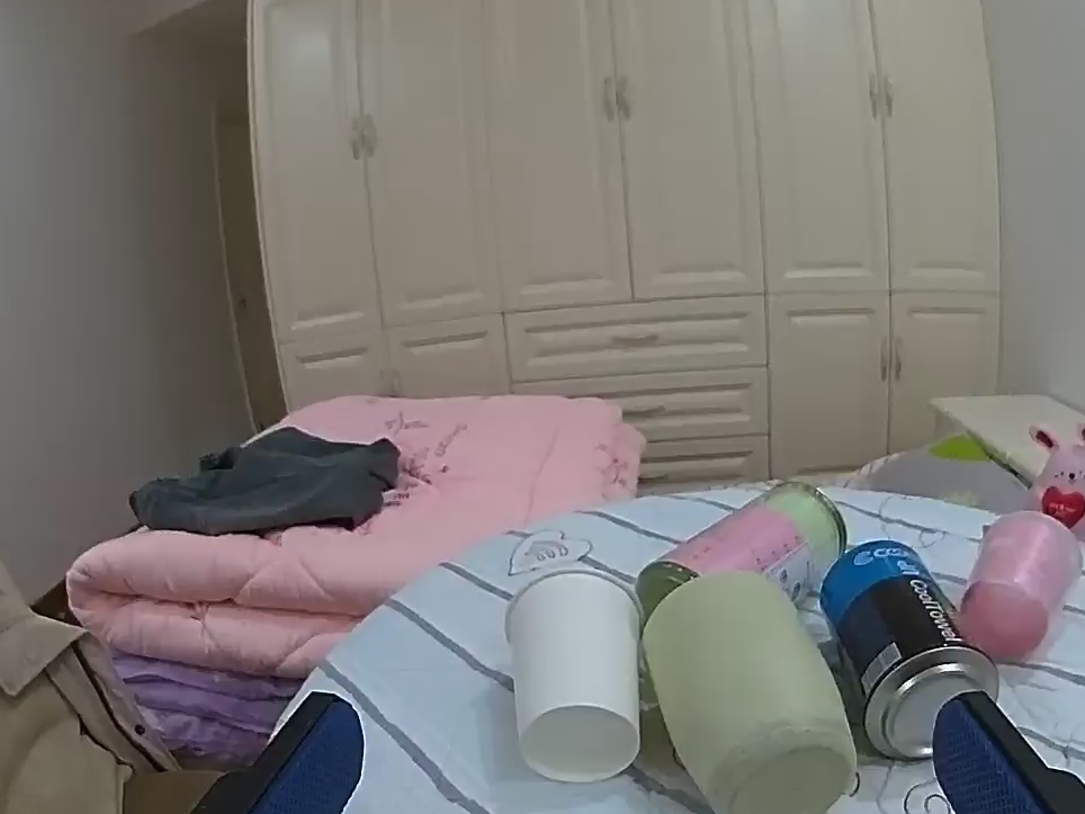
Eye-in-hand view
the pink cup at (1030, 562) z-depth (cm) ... 34.3
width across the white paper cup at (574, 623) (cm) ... 5.6
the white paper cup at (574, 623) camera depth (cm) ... 31.9
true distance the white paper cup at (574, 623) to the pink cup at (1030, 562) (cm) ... 24.9
